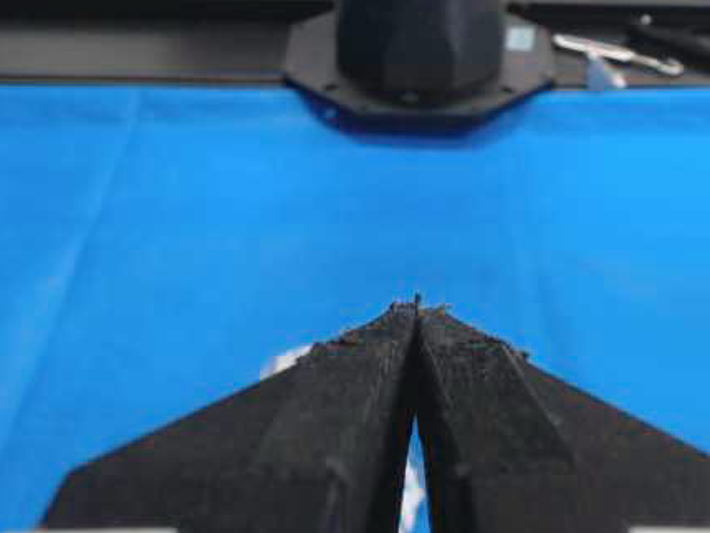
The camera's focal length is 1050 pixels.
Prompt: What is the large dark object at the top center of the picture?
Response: It looks like the black base of a robot arm or some other machine, with a wide angular plate at the bottom.

Prompt: What's the camera's distance to the point at (x=242, y=57)?
Response: 86.0 centimeters.

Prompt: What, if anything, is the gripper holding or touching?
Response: It isn't clear, because the dark fingers look closed together and hide most of a whitish item behind or below them.

Prompt: How far does the camera sit from the point at (x=2, y=495)?
Response: 9.9 centimeters.

Prompt: Taking 43 centimeters as the threshold, is the blue cloth at (x=686, y=235) beyond it from the camera? Answer yes or no.
Response: Yes.

Prompt: Is the point at (x=664, y=40) less than 220 centimeters away from where the picture was taken? Answer yes or no.
Response: Yes.

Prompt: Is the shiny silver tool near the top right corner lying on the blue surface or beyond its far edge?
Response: Beyond its far edge

